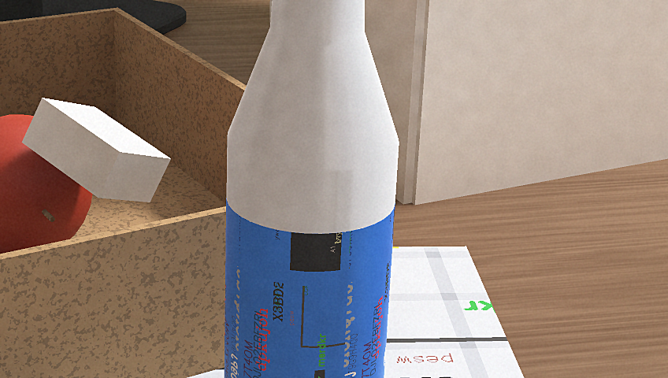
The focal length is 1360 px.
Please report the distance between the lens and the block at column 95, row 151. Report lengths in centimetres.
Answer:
60.9 cm.
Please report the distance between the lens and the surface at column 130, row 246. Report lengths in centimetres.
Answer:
54.9 cm.
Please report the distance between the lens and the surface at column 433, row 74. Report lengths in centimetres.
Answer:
74.2 cm.
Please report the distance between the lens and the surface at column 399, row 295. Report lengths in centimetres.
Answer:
66.7 cm.
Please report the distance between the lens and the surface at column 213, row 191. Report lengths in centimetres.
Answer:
76.3 cm.
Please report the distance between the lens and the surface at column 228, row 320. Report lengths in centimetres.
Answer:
49.3 cm.
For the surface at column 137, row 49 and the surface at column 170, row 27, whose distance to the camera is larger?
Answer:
The surface at column 170, row 27.
